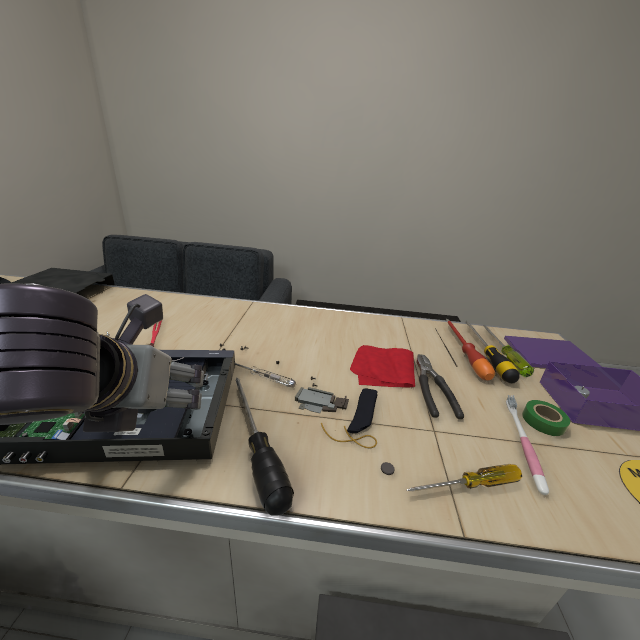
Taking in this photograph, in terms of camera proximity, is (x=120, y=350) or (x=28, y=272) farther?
(x=28, y=272)

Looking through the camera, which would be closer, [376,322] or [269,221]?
[376,322]

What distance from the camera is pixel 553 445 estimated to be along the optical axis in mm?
489

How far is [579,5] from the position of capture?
1475 mm

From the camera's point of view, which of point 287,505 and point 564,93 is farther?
point 564,93

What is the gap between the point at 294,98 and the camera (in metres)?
1.75

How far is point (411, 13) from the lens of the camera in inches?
60.78

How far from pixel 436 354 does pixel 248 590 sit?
2.409 feet

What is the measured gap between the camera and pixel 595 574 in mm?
345

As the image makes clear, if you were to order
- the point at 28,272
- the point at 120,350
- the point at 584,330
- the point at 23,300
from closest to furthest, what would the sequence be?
the point at 23,300
the point at 120,350
the point at 28,272
the point at 584,330

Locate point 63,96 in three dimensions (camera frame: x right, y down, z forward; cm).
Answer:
(-128.4, -111.8, 161.1)

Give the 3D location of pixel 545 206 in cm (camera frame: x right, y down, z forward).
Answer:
(130.3, -65.6, 186.1)

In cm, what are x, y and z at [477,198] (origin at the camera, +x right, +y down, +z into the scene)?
(91.8, -70.8, 187.7)

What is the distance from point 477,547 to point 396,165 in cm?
189.0

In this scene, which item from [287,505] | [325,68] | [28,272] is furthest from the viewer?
[325,68]

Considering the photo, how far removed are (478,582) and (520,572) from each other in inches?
16.98

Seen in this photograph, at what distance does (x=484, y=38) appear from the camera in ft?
5.11

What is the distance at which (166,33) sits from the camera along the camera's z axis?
167.2cm

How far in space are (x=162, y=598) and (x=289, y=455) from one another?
79.1cm

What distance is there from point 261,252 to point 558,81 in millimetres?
1716

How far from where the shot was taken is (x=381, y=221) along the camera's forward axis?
1.99 meters

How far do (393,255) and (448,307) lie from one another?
1.757 feet

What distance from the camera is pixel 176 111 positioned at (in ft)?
6.00
